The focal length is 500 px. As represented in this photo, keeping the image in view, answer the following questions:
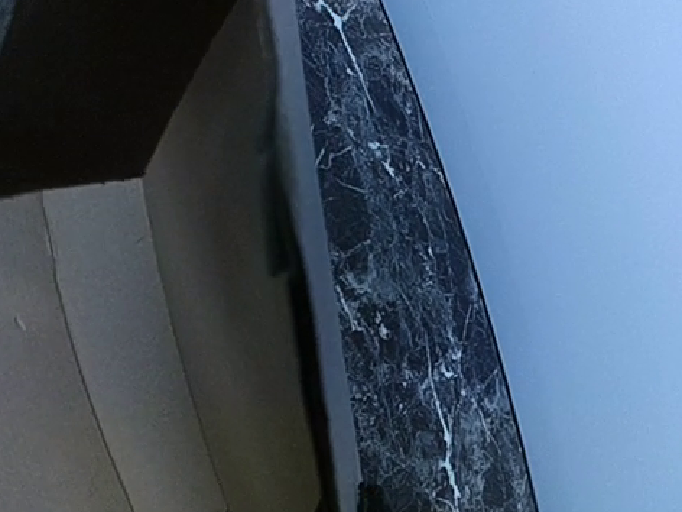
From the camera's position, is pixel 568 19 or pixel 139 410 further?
pixel 568 19

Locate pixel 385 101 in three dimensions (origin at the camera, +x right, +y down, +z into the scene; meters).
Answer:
(0.045, -0.159, 0.494)

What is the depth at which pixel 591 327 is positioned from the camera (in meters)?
0.516

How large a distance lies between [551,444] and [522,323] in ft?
0.616

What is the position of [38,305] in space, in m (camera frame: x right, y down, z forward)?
(-0.157, 0.026, 0.223)

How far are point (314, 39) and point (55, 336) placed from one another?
0.344 metres

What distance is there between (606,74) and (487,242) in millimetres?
239

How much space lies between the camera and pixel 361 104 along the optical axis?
46.9 cm

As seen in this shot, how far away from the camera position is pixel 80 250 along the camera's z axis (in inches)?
9.43

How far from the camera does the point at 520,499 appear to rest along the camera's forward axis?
0.586 m

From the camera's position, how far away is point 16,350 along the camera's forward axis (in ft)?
0.702

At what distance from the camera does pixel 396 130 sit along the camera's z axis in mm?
498

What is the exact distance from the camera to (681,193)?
406 millimetres

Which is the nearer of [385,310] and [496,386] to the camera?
[385,310]

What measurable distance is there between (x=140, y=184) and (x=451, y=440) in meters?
0.405

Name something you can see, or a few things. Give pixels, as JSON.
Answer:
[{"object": "upright cardboard wall", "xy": [216, 342]}, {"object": "box", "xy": [230, 282]}]

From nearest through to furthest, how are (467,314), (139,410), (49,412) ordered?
1. (49,412)
2. (139,410)
3. (467,314)

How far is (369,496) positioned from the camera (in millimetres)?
85
